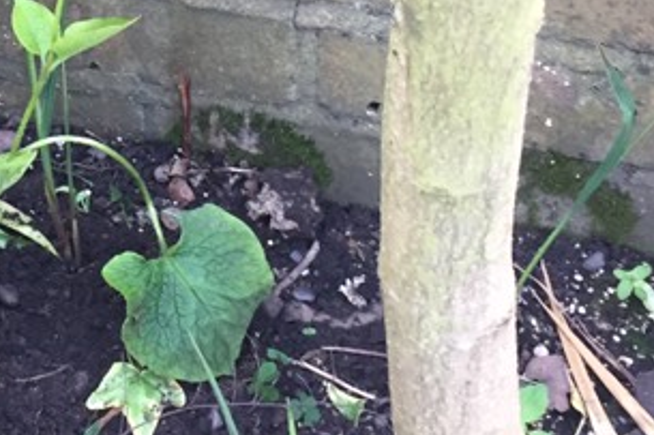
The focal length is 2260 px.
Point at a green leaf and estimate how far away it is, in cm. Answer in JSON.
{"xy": [191, 296], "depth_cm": 115.4}
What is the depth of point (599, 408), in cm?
116.6
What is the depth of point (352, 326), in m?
1.21
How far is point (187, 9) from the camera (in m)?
1.27
